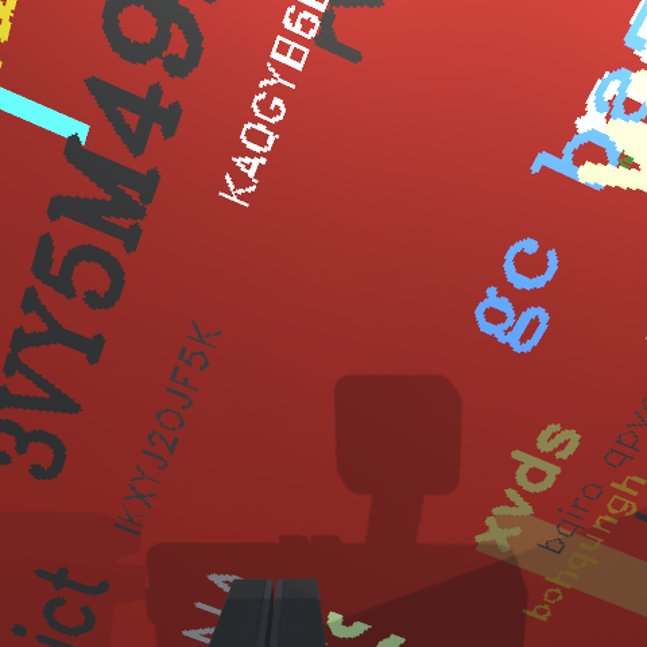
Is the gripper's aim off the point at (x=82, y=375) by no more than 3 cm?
Nope.
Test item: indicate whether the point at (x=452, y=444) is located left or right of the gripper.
Right.
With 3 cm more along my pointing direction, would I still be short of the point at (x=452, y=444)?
Yep.
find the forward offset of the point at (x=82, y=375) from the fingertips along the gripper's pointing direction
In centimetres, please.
5.4 cm.
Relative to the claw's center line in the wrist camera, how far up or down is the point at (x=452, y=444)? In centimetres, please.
1.6 cm up.
